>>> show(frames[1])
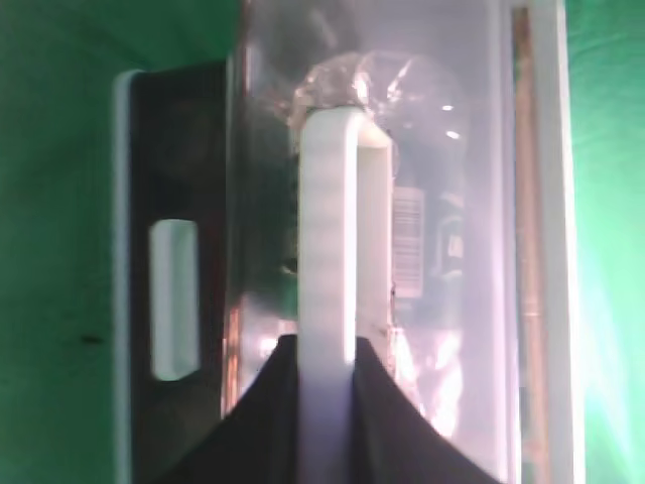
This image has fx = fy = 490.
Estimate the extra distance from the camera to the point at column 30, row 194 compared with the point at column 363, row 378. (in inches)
About 7.8 inches

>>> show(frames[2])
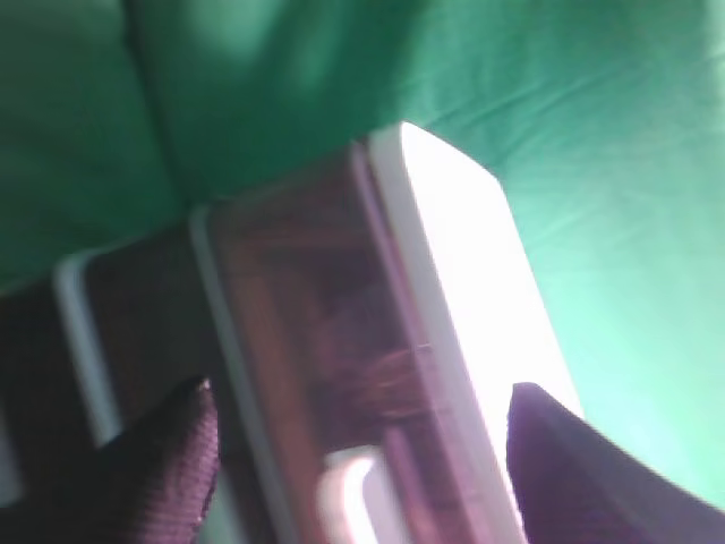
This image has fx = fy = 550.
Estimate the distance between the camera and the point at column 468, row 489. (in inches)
About 7.5 inches

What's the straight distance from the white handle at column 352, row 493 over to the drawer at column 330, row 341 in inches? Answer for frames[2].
About 2.1 inches

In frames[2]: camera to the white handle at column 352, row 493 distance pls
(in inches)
About 7.5 inches

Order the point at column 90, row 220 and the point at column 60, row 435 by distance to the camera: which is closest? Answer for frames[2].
The point at column 60, row 435

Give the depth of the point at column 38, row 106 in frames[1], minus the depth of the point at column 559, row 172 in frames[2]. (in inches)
-2.5 inches

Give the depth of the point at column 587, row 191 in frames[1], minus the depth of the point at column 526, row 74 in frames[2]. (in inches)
2.7 inches

